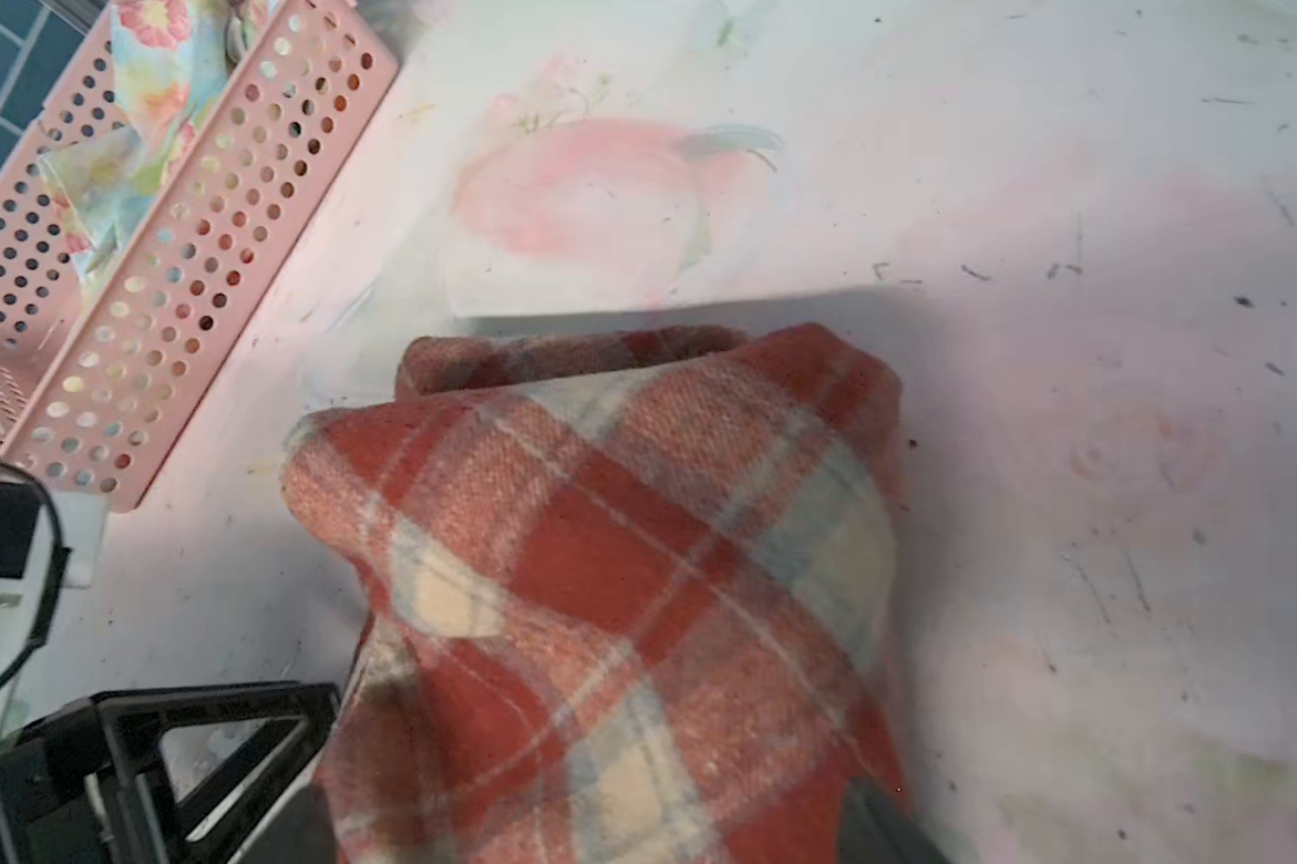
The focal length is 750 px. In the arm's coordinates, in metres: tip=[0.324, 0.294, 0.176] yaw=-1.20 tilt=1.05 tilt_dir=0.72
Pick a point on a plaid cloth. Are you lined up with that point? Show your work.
Plaid cloth: pixel (603, 514)
Spot straight below the gripper: (799, 815)
Error right in the image ≈ -0.034 m
Error up in the image ≈ 0.066 m
Image right, in the arm's axes = (cos(yaw), sin(yaw)) = (cos(-1.20), sin(-1.20)) = (0.362, -0.932)
Image up, in the arm's axes = (-sin(yaw), cos(yaw)) = (0.932, 0.362)
Move = error right * image right + error up * image up = -0.034 * (0.362, -0.932) + 0.066 * (0.932, 0.362) = (0.049, 0.056) m
Goal = tip + move = (0.324, 0.294) + (0.049, 0.056) = (0.373, 0.350) m
Distance to move = sqrt(0.049^2 + 0.056^2) = 0.074 m
Lined up (within 0.02 m)? 0.074 >= 0.02, so no
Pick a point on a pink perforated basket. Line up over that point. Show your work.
Pink perforated basket: pixel (85, 376)
Spot straight below the gripper: (799, 815)
Error right in the image ≈ -0.347 m
Error up in the image ≈ 0.197 m
Image right, in the arm's axes = (cos(yaw), sin(yaw)) = (cos(-1.20), sin(-1.20)) = (0.362, -0.932)
Image up, in the arm's axes = (-sin(yaw), cos(yaw)) = (0.932, 0.362)
Move = error right * image right + error up * image up = -0.347 * (0.362, -0.932) + 0.197 * (0.932, 0.362) = (0.058, 0.395) m
Goal = tip + move = (0.324, 0.294) + (0.058, 0.395) = (0.382, 0.689) m
Distance to move = sqrt(0.058^2 + 0.395^2) = 0.399 m
Lined up to begin with (within 0.02 m)? 0.399 >= 0.02, so no
